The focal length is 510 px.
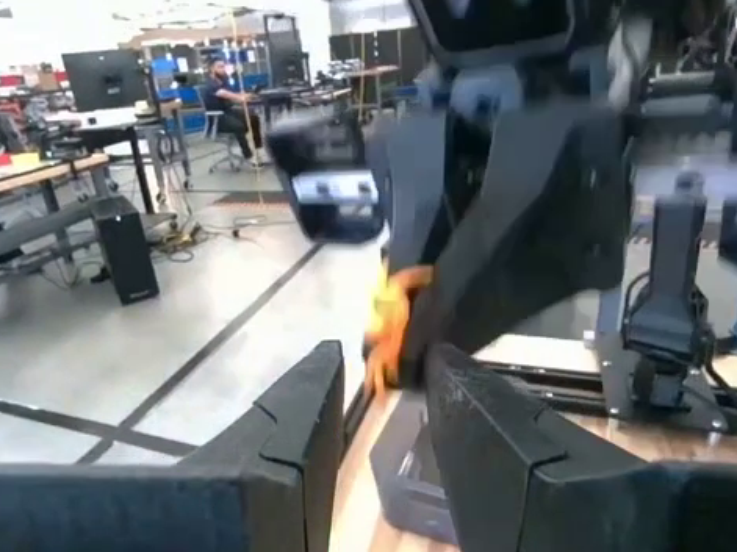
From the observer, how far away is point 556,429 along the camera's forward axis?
0.069 meters

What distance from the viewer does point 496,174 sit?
13.4 centimetres

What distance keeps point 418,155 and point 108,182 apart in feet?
13.231

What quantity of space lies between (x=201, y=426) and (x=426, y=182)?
2123 mm

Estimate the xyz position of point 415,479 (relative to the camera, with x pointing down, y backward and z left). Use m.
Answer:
(0.211, -0.526, -0.048)

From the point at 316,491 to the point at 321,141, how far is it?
14.9 centimetres

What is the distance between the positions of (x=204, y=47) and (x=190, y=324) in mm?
3364

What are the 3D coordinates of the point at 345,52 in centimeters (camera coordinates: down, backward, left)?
(-232.2, -524.9, 25.0)

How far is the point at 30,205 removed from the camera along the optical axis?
3489 mm

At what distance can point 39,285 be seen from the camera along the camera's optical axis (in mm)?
3509

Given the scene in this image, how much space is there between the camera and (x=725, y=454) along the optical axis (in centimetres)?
58.9

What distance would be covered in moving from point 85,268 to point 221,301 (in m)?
1.367

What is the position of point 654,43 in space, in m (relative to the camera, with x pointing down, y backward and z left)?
(-0.104, -0.230, -0.127)

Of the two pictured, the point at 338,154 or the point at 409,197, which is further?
the point at 338,154

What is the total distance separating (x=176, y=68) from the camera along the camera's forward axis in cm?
490.2

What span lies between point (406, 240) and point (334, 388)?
0.204 ft

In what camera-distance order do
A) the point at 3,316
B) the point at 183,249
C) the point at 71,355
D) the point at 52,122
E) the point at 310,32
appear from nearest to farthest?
the point at 71,355 < the point at 3,316 < the point at 52,122 < the point at 183,249 < the point at 310,32

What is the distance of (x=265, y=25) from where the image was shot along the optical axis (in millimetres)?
5073

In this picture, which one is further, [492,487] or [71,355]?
[71,355]

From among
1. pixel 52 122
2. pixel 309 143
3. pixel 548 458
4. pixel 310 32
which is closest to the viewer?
pixel 548 458

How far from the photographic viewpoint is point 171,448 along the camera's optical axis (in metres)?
1.920

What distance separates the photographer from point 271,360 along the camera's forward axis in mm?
2463

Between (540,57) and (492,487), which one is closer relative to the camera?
(492,487)
